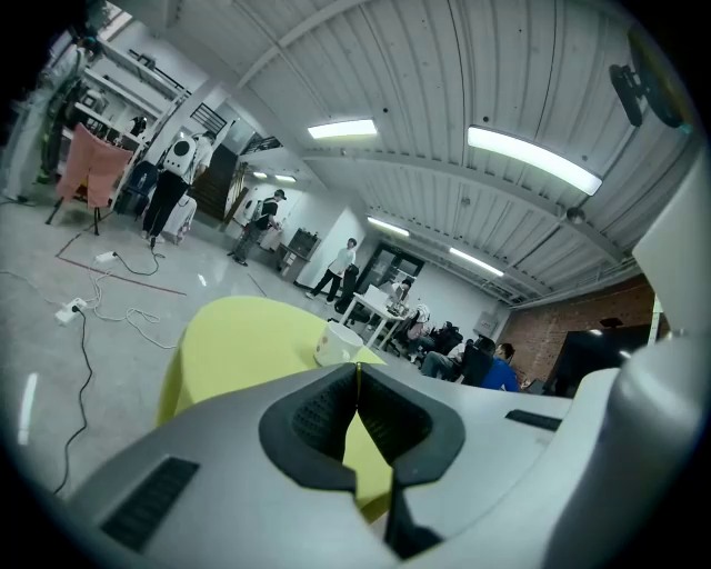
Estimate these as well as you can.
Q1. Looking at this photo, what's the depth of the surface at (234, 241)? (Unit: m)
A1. In this image, the depth of the surface at (234, 241) is roughly 3.72m.

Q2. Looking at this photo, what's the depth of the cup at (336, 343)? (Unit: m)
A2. In this image, the depth of the cup at (336, 343) is roughly 0.36m.

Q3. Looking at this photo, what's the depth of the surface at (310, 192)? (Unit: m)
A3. In this image, the depth of the surface at (310, 192) is roughly 4.70m.

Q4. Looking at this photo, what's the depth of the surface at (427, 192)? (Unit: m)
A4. In this image, the depth of the surface at (427, 192) is roughly 2.87m.

